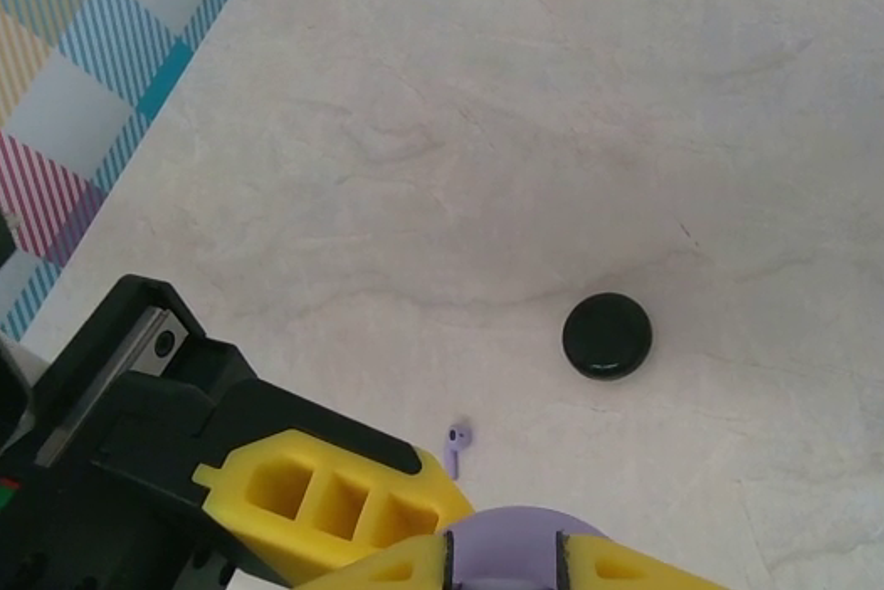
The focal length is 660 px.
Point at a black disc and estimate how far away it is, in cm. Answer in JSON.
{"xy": [607, 333], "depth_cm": 36.1}
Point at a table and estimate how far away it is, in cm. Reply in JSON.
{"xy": [755, 120], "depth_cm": 38.8}
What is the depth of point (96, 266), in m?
0.57
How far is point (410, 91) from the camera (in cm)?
50.4
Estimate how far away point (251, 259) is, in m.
0.51
